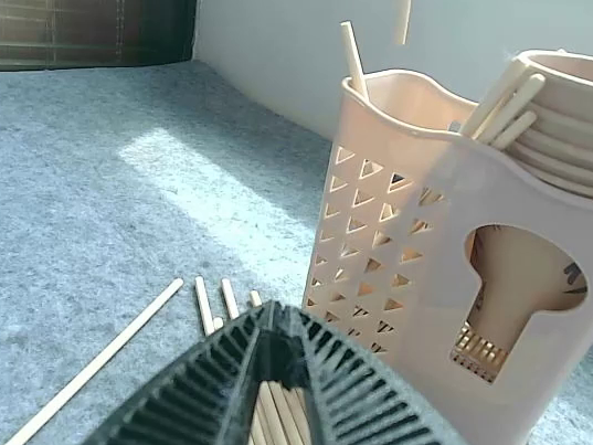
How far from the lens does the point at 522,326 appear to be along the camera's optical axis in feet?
0.700

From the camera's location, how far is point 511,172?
18.6 cm

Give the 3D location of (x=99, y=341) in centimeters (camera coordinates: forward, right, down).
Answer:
(27.9, -10.8, 6.6)

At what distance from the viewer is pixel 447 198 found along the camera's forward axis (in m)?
0.208

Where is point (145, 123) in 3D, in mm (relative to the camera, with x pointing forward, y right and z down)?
(553, -166, -109)

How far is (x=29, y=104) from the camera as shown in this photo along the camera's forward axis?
0.541 metres

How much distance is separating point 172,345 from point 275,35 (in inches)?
18.66

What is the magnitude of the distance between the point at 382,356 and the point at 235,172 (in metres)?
0.278

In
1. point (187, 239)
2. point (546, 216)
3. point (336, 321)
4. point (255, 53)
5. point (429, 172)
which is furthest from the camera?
point (255, 53)

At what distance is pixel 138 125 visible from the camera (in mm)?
544

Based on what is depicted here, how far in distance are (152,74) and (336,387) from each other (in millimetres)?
682

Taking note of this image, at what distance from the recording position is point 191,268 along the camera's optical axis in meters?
0.349

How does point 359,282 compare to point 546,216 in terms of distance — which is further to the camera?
point 359,282

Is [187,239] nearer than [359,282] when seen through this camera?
No

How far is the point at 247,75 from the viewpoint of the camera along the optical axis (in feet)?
2.303

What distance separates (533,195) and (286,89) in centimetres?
50.8

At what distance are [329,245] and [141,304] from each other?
0.128 m

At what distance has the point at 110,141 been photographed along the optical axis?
497mm

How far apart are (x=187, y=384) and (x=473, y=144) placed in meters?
0.146

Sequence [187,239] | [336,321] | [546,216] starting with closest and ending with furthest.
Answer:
[546,216]
[336,321]
[187,239]

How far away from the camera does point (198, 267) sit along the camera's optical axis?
13.84 inches

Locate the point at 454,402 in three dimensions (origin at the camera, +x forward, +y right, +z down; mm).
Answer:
(242, 77, 88)

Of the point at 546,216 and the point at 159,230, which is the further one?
the point at 159,230
